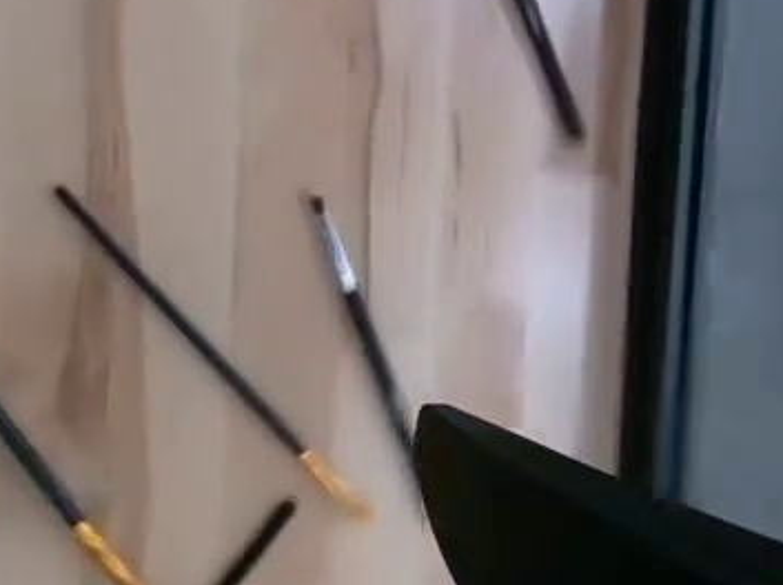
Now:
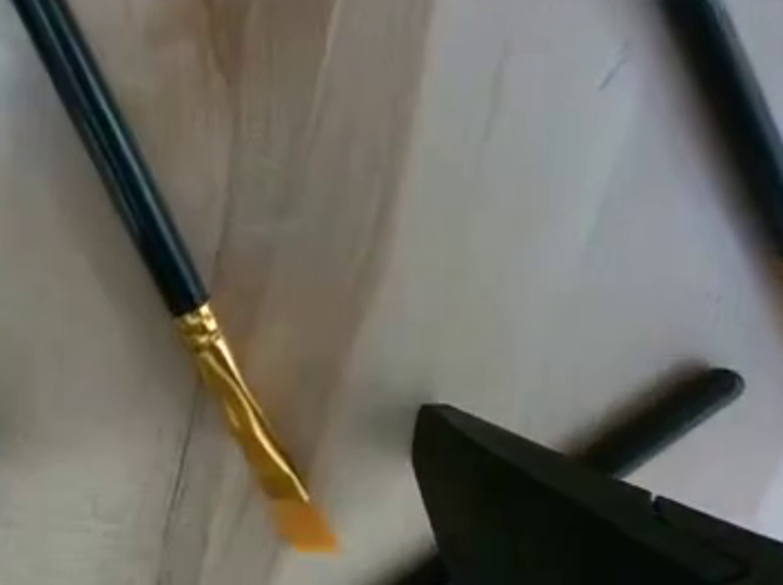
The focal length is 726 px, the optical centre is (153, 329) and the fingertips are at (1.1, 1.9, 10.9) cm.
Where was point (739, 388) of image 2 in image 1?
[297, 506]
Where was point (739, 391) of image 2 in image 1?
[297, 507]
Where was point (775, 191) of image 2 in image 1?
[283, 432]
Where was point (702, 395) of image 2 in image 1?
[285, 512]
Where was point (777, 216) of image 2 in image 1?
[287, 440]
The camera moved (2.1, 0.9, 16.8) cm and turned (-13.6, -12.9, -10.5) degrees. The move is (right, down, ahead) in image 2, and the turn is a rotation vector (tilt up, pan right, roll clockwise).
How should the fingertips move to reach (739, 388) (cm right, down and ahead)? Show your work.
In image 1: (297, 506)
Lens distortion: small
Without the rotation = (297, 506) rotated by (13.6, 12.9, 10.5) degrees = (448, 376)
Parallax in x = 448 − 739 = -291 px
Pixels from centre = 448 − 153 = 295 px
Depth = (focal length × move right − pixels from centre × move ahead) / parallax = (726 × 2.1 − 295 × 16.8) / (-291) = (1524.6 − 4956) / (-291) = -3431.4 / (-291) = 11.8 cm
Right of the camera ≈ 9.7 cm
Down from the camera ≈ 1.0 cm
Offset = (right, down, depth) − fingertips = (9.7, 1.0, 11.8) − (1.1, 1.9, 10.9) = (8.6, -0.9, 0.9) cm
Between the fingers? no
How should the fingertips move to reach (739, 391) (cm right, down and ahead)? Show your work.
In image 1: (297, 507)
Lens distortion: small
Without the rotation = (297, 507) rotated by (13.6, 12.9, 10.5) degrees = (448, 377)
Parallax in x = 448 − 739 = -291 px
Pixels from centre = 448 − 153 = 295 px
Depth = (focal length × move right − pixels from centre × move ahead) / parallax = (726 × 2.1 − 295 × 16.8) / (-291) = (1524.6 − 4956) / (-291) = -3431.4 / (-291) = 11.8 cm
Right of the camera ≈ 9.7 cm
Down from the camera ≈ 1.0 cm
Offset = (right, down, depth) − fingertips = (9.7, 1.0, 11.8) − (1.1, 1.9, 10.9) = (8.6, -0.9, 0.9) cm
Between the fingers? no
